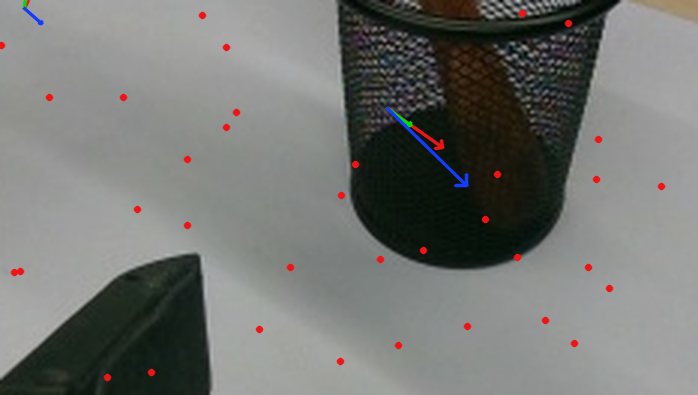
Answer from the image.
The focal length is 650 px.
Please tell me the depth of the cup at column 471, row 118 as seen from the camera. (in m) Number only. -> 0.184
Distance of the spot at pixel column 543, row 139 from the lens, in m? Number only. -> 0.200
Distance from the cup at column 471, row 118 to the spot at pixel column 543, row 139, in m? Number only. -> 0.030
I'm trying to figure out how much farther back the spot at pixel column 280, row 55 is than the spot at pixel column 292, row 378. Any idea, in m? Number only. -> 0.119
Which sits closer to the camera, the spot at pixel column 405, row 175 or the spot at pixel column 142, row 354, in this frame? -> spot at pixel column 142, row 354
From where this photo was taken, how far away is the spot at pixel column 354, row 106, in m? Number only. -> 0.209
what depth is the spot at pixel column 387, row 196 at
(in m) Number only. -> 0.223
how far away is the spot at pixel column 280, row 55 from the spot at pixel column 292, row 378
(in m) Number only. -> 0.173
